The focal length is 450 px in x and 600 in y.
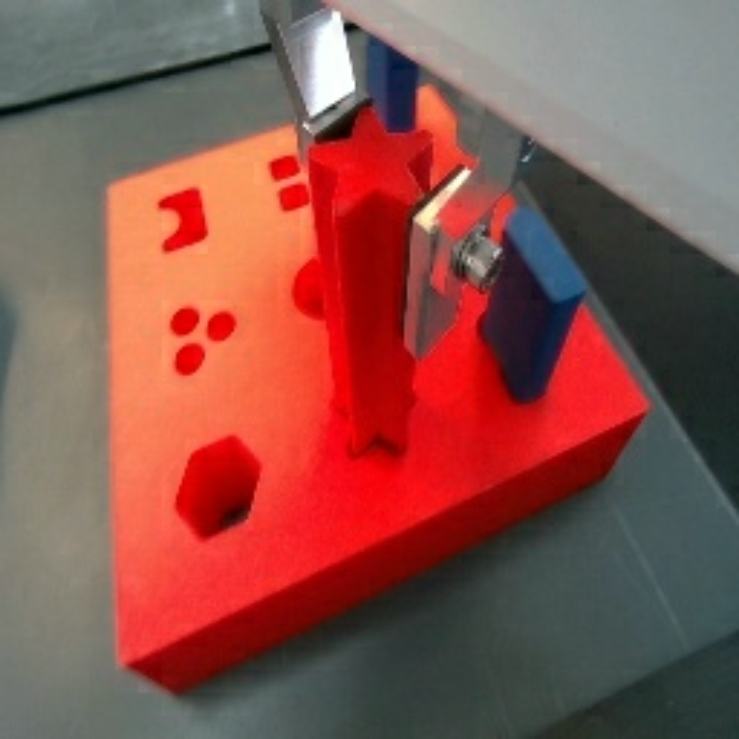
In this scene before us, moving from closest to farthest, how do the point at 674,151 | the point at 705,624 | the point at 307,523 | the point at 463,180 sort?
1. the point at 674,151
2. the point at 463,180
3. the point at 307,523
4. the point at 705,624

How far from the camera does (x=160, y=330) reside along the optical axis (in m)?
0.231

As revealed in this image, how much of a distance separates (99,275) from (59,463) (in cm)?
11.6

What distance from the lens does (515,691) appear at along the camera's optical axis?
19.4 centimetres

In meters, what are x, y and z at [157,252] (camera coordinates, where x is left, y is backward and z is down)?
(0.117, -0.258, -0.050)

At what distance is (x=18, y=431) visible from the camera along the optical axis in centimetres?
26.7

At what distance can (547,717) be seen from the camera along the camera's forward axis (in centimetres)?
18.9

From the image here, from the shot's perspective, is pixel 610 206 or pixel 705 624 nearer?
pixel 705 624

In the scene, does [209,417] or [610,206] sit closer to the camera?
[209,417]

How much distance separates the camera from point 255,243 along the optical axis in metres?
0.257

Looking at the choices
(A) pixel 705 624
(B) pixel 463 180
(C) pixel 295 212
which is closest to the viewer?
(B) pixel 463 180

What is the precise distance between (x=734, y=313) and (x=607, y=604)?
0.123m

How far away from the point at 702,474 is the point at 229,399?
0.244 meters

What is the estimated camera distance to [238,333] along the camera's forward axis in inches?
8.94

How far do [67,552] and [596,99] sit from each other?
27.0cm

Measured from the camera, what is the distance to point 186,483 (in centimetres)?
19.5

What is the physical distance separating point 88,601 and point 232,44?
1.347ft

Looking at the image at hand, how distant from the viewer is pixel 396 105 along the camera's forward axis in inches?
10.32

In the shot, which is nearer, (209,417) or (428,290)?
(428,290)

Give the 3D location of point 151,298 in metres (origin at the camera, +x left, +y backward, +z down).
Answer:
(0.113, -0.241, -0.029)

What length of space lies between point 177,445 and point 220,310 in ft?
0.200

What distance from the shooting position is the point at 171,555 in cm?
17.7

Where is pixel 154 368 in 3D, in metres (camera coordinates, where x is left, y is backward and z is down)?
(0.101, -0.219, 0.000)
